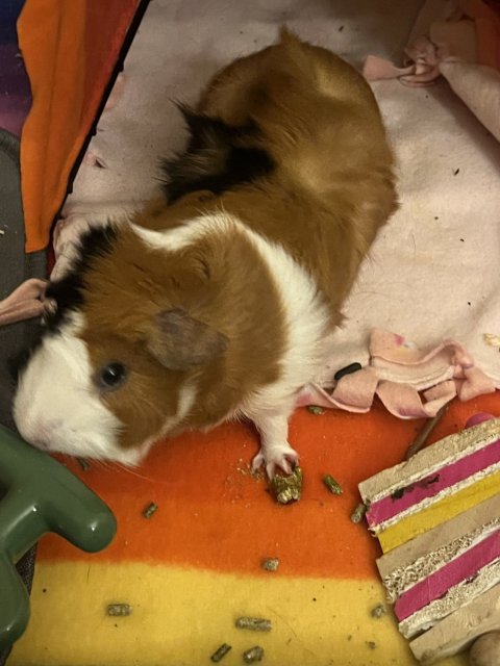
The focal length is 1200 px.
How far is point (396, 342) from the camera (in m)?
0.63
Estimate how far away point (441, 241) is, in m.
0.67
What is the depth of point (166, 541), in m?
0.58
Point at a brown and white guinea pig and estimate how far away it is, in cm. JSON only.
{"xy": [221, 267], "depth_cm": 51.2}
